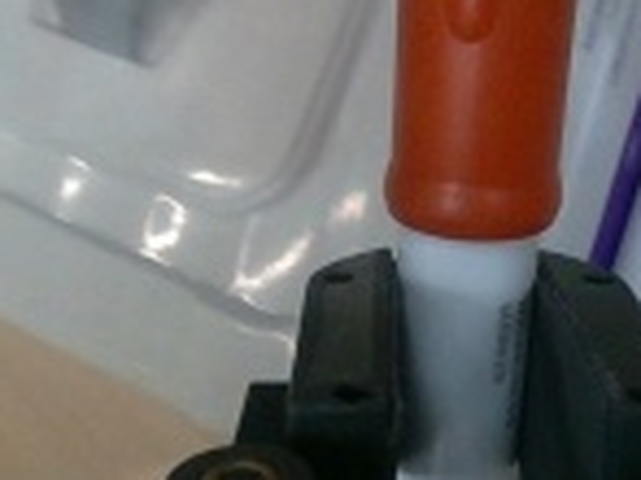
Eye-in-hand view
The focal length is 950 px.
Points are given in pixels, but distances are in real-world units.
line length the spot at pixel column 521, row 67 to the spot at pixel column 473, row 2: 0.7 centimeters.
the orange-capped marker @ column 486, row 10 distance from lens: 8.0 centimeters.
the spot at pixel column 2, row 272 to the orange-capped marker @ column 486, row 10 straight line: 14.7 centimeters.
farther target (the spot at pixel column 473, row 2, the spot at pixel column 132, row 150): The spot at pixel column 132, row 150.
the spot at pixel column 2, row 272 depth (from camera): 20.0 centimeters.
depth to the spot at pixel column 303, row 229: 17.3 centimeters.
camera depth of the spot at pixel column 242, row 290: 17.7 centimeters.
depth at the spot at pixel column 521, row 67: 8.2 centimeters.
